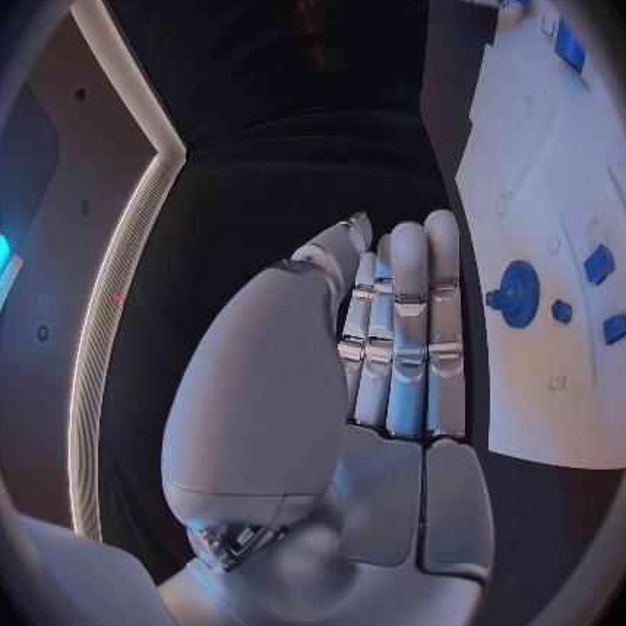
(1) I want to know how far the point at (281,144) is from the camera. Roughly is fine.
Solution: 102 centimeters.
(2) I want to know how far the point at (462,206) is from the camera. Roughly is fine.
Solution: 29 centimeters.
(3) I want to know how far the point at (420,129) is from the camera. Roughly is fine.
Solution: 76 centimeters.
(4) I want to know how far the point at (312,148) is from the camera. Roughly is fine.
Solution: 93 centimeters.
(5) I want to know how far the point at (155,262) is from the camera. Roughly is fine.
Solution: 115 centimeters.
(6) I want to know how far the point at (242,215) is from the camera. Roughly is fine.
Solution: 95 centimeters.
